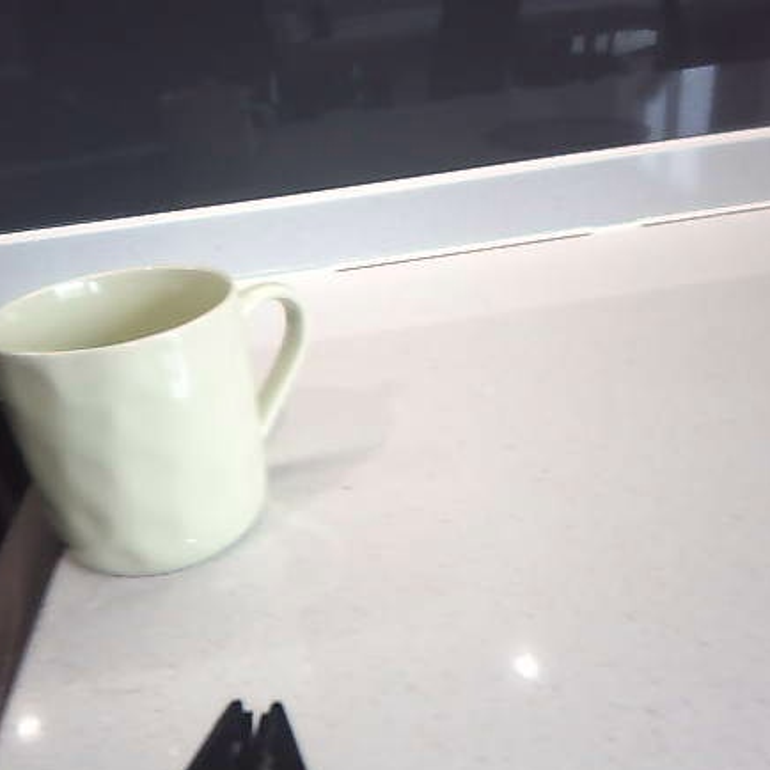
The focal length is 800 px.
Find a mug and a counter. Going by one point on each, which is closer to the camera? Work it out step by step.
Mug: pixel (139, 417), depth ≈ 26.1 cm
Counter: pixel (556, 533), depth ≈ 28.8 cm
Compare the depths: 26.1 < 28.8
Closer to the camera: mug
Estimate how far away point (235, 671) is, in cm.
24.6
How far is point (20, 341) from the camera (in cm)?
29.4
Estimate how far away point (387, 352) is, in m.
0.45
